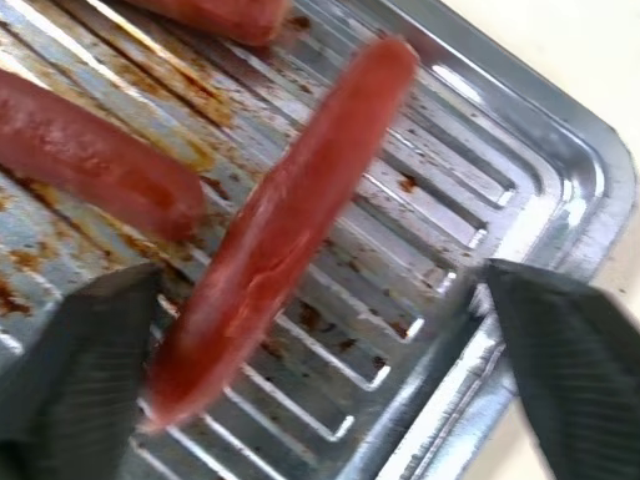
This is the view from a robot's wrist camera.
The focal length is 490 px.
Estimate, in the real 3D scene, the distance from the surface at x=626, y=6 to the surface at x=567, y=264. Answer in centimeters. I get 8.3 centimeters.
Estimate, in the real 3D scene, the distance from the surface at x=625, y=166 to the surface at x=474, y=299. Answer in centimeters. I get 5.2 centimeters.
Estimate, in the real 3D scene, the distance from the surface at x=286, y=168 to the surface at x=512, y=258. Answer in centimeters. I get 5.9 centimeters.
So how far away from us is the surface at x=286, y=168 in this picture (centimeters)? 9.9 centimeters from the camera.
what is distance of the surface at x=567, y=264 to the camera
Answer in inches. Approximately 4.5 inches.
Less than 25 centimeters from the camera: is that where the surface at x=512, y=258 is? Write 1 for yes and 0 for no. 1
